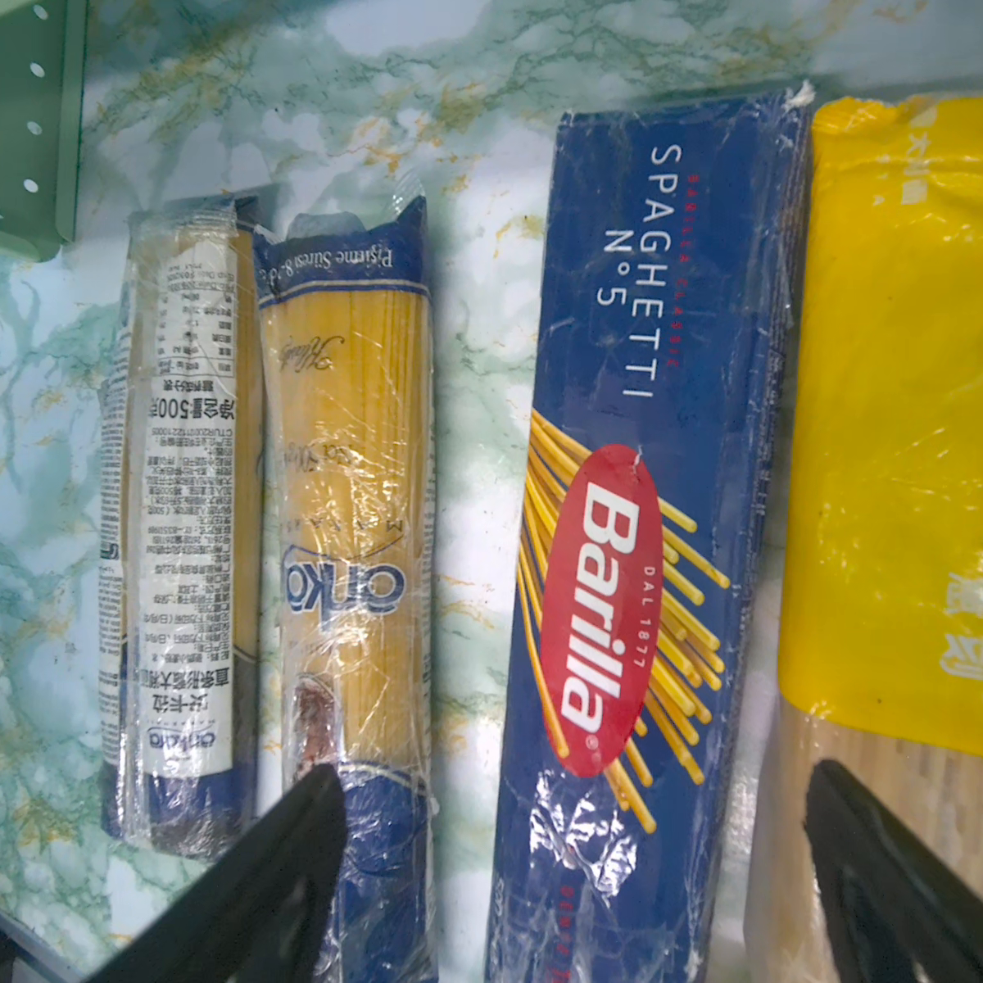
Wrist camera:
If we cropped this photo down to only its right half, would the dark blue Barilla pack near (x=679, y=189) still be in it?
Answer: yes
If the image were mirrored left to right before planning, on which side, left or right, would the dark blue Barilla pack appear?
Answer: left
